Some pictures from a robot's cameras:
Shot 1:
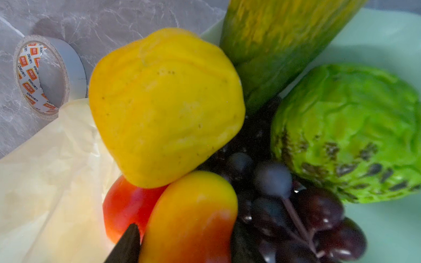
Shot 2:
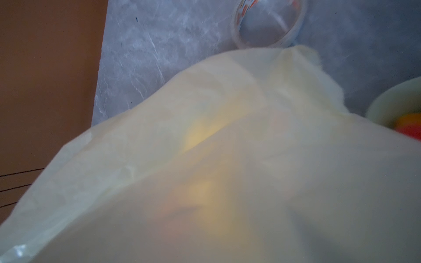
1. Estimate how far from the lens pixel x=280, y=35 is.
Maybe 207 millimetres.
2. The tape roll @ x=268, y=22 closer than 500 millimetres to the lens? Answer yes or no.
yes
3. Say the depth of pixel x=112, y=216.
Depth: 187 millimetres.
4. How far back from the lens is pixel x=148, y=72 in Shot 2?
It's about 317 millimetres away.
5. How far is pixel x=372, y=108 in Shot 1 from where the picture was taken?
About 84 millimetres.
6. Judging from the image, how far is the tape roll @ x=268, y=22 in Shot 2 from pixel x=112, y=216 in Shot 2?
Somewhere around 326 millimetres.
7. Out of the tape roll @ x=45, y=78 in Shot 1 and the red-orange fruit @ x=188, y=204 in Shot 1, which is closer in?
That's the red-orange fruit.
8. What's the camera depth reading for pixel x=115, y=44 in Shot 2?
Depth: 364 millimetres.
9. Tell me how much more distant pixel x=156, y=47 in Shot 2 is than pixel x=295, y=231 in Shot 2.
I'd say 228 millimetres.
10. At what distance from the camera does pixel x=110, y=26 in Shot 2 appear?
372 millimetres or so.
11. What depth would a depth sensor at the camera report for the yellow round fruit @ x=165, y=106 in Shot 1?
Estimated at 68 millimetres.
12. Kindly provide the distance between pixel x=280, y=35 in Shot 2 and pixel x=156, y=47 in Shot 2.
roughly 234 millimetres
